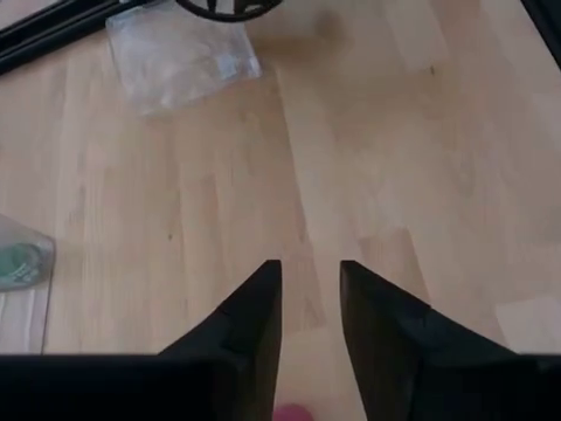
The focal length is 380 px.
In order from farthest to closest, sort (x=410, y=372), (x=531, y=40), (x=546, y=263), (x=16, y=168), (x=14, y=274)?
(x=16, y=168) → (x=14, y=274) → (x=531, y=40) → (x=546, y=263) → (x=410, y=372)

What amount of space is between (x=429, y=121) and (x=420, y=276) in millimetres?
147

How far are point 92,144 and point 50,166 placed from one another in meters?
0.067

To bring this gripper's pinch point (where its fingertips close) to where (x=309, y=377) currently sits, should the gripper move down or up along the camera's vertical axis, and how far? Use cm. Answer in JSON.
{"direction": "down", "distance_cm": 11.9}

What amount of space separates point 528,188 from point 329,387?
232 mm

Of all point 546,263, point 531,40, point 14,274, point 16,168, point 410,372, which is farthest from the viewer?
point 16,168

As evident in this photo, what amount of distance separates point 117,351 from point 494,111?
1.394 ft

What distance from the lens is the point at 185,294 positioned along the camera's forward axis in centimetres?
37.2

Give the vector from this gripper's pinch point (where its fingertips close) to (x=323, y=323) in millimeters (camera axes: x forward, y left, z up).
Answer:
(215, -28, -77)

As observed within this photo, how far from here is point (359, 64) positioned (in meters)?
0.400

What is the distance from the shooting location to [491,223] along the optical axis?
0.312 m

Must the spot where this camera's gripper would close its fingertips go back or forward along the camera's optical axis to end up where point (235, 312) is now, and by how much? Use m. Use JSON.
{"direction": "back", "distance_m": 0.038}

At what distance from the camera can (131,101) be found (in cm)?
48.4

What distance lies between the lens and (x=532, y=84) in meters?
0.339

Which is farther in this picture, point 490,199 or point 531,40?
point 531,40

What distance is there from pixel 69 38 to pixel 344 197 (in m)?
0.493

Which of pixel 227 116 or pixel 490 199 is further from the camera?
pixel 227 116

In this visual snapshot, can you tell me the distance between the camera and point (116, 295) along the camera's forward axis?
39.5 cm

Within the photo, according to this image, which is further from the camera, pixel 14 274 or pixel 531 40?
pixel 14 274

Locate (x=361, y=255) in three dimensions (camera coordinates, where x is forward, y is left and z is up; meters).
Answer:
(0.334, -0.071, -0.040)

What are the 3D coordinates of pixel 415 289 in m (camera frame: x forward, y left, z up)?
(0.312, -0.111, -0.065)

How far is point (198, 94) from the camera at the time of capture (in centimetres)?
45.4

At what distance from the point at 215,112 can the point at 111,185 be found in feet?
0.496

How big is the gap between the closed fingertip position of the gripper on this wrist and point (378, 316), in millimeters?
36

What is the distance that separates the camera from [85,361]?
0.114ft

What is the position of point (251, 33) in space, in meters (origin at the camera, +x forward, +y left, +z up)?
(0.461, 0.035, 0.216)

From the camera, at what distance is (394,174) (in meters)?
0.349
